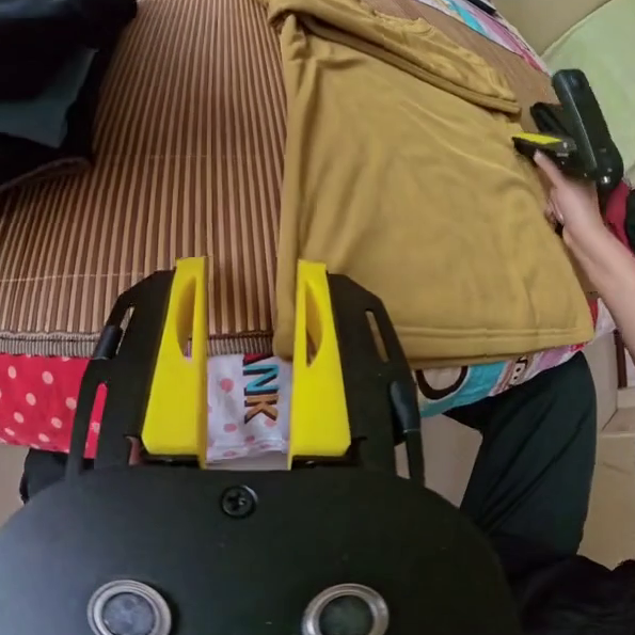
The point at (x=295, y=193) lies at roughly 21.2 cm from the camera.
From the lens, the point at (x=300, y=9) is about 24.3 cm away.
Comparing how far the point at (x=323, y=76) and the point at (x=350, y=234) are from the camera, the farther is the point at (x=323, y=76).
